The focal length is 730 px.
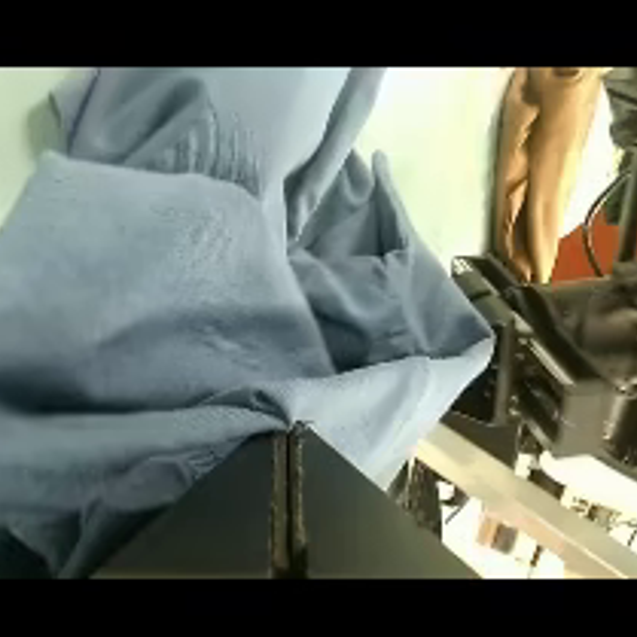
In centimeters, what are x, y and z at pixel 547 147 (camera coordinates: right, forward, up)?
(18.6, 60.5, 13.9)

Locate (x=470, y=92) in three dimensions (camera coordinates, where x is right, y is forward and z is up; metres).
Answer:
(0.104, 0.506, 0.154)

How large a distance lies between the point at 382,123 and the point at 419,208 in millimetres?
98

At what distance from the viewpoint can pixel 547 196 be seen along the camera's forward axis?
0.645 meters

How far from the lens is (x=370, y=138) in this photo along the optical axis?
1.259ft

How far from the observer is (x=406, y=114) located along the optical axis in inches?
16.43

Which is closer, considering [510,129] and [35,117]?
[35,117]

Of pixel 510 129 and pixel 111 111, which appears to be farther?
pixel 510 129

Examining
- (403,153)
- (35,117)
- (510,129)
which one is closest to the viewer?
(35,117)

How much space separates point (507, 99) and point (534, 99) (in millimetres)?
23

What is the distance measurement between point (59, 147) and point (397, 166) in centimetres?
25.2

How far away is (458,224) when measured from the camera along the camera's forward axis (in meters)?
0.568

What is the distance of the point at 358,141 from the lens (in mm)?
372

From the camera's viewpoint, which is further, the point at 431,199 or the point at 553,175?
the point at 553,175

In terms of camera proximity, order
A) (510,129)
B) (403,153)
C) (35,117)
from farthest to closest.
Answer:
(510,129) → (403,153) → (35,117)

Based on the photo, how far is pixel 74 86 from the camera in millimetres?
207

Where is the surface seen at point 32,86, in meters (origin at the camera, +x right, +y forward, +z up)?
(-0.077, 0.196, 0.062)

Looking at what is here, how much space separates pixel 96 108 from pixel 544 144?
1.545 ft

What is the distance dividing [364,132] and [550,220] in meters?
0.347

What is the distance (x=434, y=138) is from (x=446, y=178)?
0.048 m

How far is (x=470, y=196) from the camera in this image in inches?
22.78

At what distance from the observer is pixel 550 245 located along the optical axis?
0.692 meters

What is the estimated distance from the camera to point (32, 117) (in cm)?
19.8
